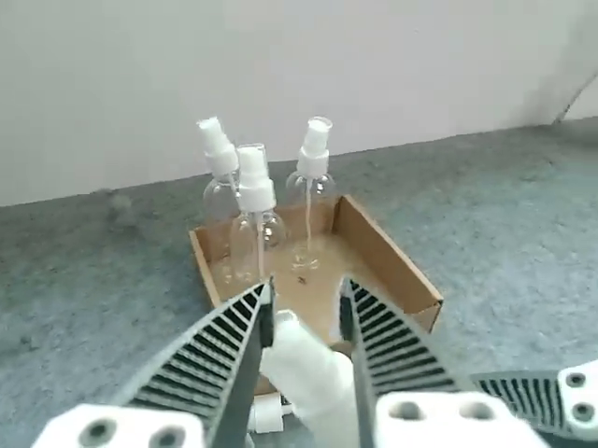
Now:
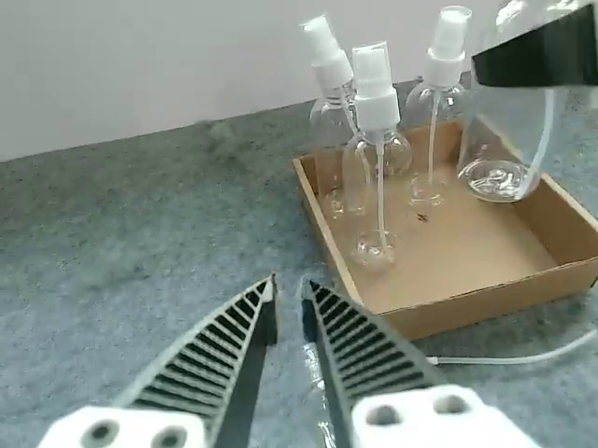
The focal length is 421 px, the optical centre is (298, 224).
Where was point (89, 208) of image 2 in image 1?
out of view
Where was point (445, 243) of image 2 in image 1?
[321, 303]
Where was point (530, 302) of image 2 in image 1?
hidden
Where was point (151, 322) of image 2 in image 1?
[37, 395]
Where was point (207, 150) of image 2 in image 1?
[106, 219]
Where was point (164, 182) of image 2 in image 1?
[58, 251]
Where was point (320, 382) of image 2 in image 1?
hidden
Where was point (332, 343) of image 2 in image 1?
on the gripper
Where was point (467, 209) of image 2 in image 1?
[340, 273]
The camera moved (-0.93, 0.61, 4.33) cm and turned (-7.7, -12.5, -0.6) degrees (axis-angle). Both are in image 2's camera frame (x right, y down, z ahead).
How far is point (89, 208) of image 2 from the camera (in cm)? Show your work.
In image 1: out of view, so can't triangulate
Estimated depth: about 37.7 cm
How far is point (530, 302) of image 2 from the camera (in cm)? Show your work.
In image 1: hidden, so can't triangulate
Estimated depth: about 25.3 cm
